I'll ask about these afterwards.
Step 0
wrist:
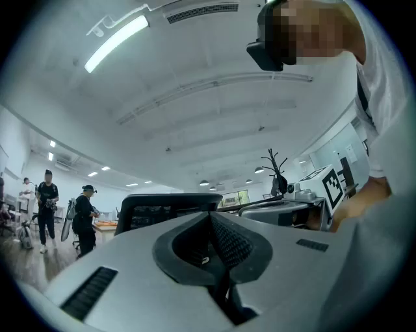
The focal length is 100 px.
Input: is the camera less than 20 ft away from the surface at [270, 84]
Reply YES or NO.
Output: YES
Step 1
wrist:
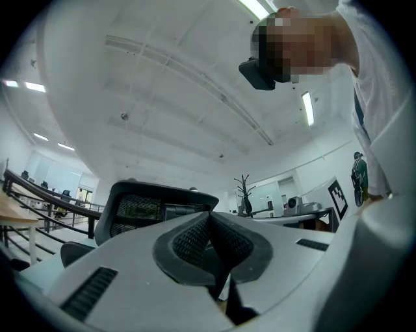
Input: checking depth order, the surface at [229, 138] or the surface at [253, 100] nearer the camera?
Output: the surface at [253, 100]
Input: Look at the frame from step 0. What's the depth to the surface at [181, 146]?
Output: 15.9 ft
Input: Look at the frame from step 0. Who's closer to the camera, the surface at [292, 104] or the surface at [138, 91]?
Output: the surface at [138, 91]
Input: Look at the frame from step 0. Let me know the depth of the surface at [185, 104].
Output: 10.0 ft
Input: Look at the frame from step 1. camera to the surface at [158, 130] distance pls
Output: 11.7 ft
